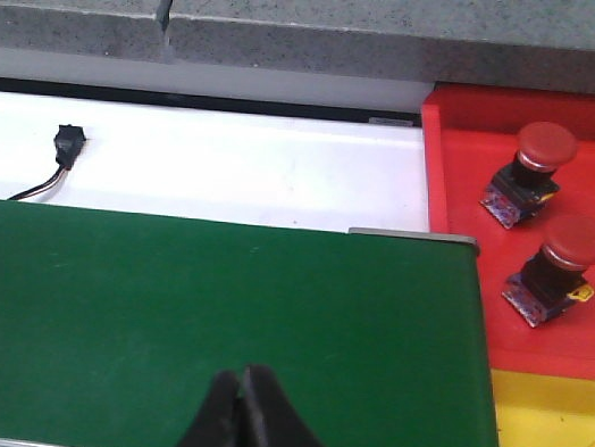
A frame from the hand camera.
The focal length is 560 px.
Projected onto the approach axis, the distance from the fingertips to the red tray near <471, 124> comes to 39 centimetres.
The up/down offset of the red tray from the tool axis, in the end effector's frame, is 1 centimetre up.
The Euclidean distance from the gripper fingertips to the small black connector near <70, 139> is 40 centimetres.
The red-capped button near <547, 142> appears at a camera distance of 38 centimetres.
Compared with the fingertips, the red tray sits off to the side by 19 centimetres to the right.
The left/right displacement of the red-capped button near <547, 142> relative to the tool tip is 20 centimetres to the right.
